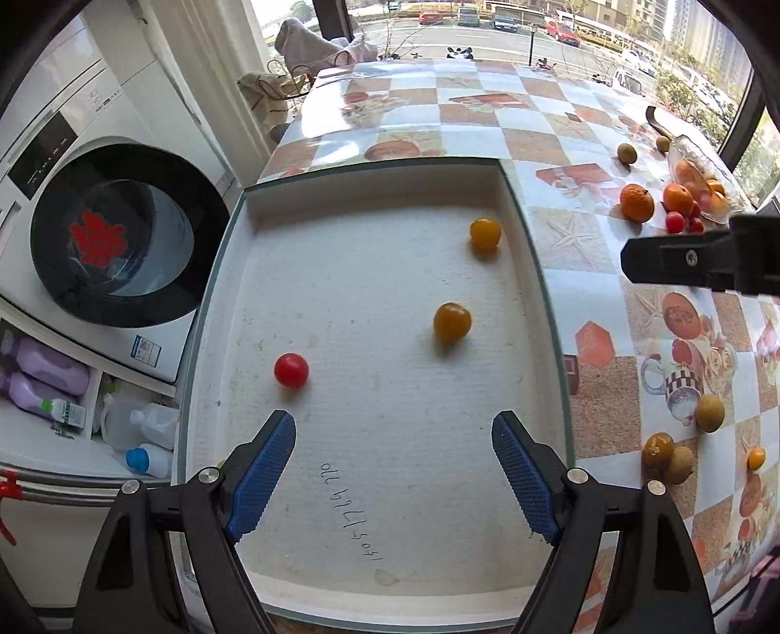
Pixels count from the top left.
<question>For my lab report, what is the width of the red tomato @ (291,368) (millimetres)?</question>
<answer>20 mm.</answer>
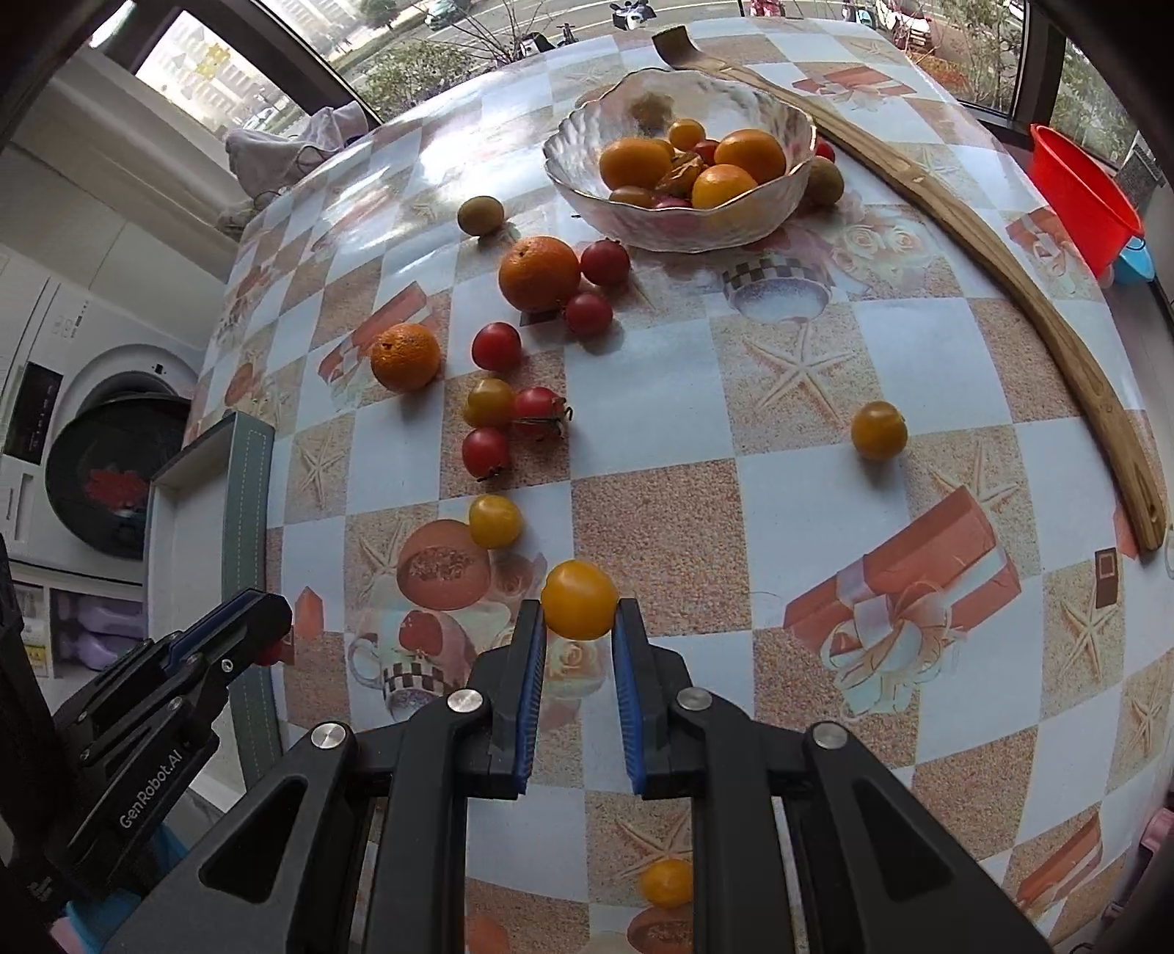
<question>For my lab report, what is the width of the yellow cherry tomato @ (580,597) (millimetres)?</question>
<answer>20 mm.</answer>
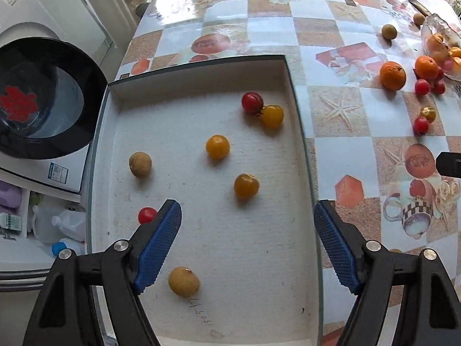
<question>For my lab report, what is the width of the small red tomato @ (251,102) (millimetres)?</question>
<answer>21 mm.</answer>
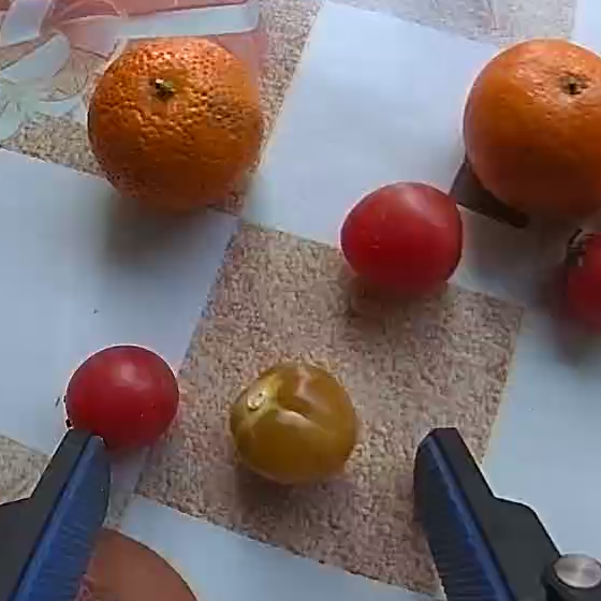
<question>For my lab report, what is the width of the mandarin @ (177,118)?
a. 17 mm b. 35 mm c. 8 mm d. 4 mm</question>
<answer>b</answer>
